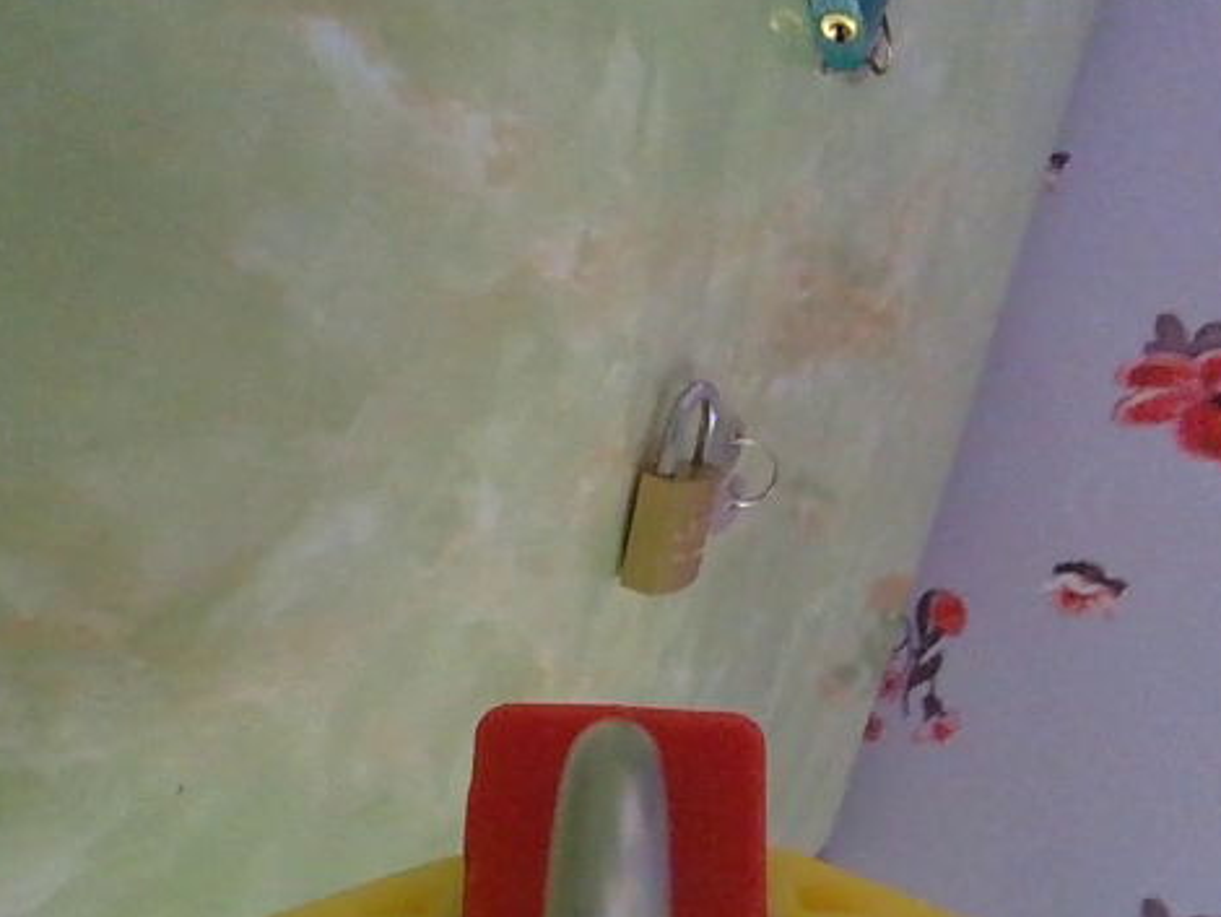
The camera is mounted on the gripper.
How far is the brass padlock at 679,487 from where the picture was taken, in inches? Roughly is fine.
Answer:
Somewhere near 8 in.
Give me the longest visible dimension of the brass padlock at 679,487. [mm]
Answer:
It's about 44 mm long.
